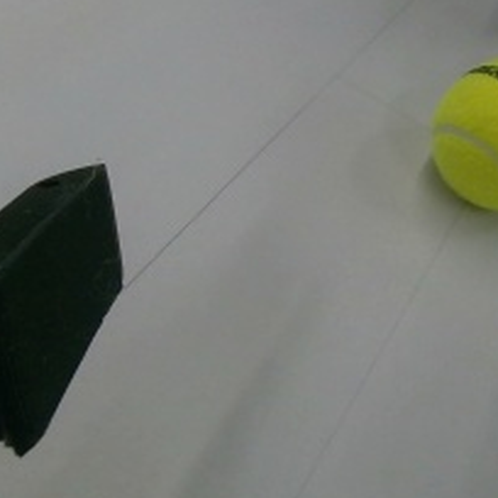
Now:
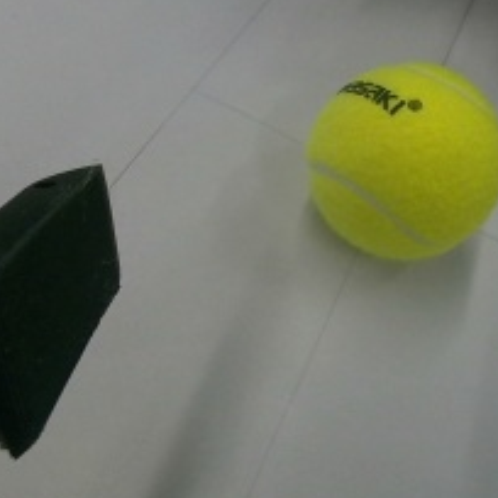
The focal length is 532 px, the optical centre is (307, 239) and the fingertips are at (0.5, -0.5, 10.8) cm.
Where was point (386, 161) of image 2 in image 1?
out of view
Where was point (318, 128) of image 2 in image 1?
[447, 99]
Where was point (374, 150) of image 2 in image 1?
[494, 111]
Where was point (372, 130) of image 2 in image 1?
[493, 97]
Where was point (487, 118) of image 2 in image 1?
out of view
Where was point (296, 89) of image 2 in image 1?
[415, 85]
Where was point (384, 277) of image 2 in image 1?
[487, 227]
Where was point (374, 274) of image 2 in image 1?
[478, 224]
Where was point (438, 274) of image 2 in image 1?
out of view
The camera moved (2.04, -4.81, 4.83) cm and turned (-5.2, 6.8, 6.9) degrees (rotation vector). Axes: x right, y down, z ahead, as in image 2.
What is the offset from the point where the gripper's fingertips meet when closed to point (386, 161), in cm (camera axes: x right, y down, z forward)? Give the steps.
Match in image 1: out of view, so can't triangulate
Depth ≈ 15.4 cm
Right of the camera = (x - centre x) × depth / focal length = (386 - 307) × 15.4 / 532 = 2.3 cm
Down from the camera = (y - centre y) × depth / focal length = (161 - 239) × 15.4 / 532 = -2.3 cm
Offset = (right, down, depth) - fingertips = (2.3, -2.3, 15.4) - (0.5, -0.5, 10.8) = (1.8, -1.8, 4.6) cm
Between the fingers? no
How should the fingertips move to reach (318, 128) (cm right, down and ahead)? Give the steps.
Match in image 1: (447, 99)
Lens distortion: small
Corrected for the turn = (447, 99) rotated by (5.2, -6.8, -6.9) degrees = (364, 37)
Parallax in y = 37 - 128 = -91 px
Pixels from centre = 37 - 239 = -202 px
Depth = (focal length × move down - pixels from centre × move ahead) / parallax = (532 × (-4.81) - (-202) × 4.83) / (-91) = (-2558.92 - (-975.66)) / (-91) = -1583.26 / (-91) = 17.4 cm
Right of the camera = (x - centre x) × depth / focal length = (318 - 307) × 17.4 / 532 = 0.4 cm
Down from the camera = (y - centre y) × depth / focal length = (128 - 239) × 17.4 / 532 = -3.6 cm
Offset = (right, down, depth) - fingertips = (0.4, -3.6, 17.4) - (0.5, -0.5, 10.8) = (-0.1, -3.1, 6.6) cm
Between the fingers? no
